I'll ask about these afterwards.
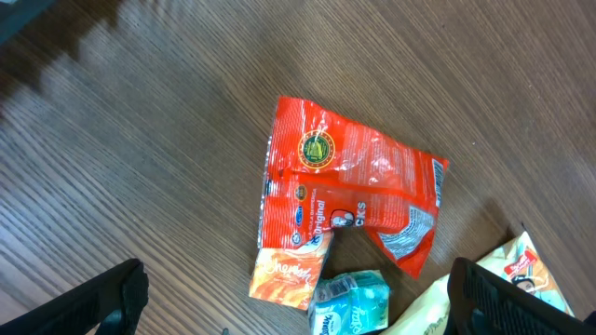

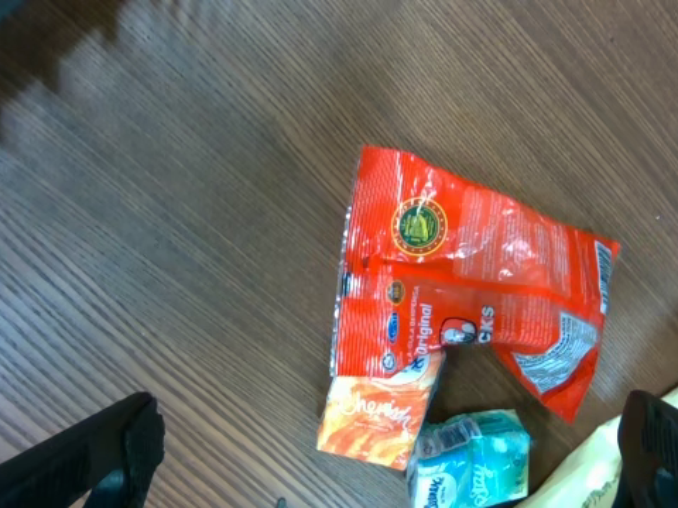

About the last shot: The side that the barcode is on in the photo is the right.
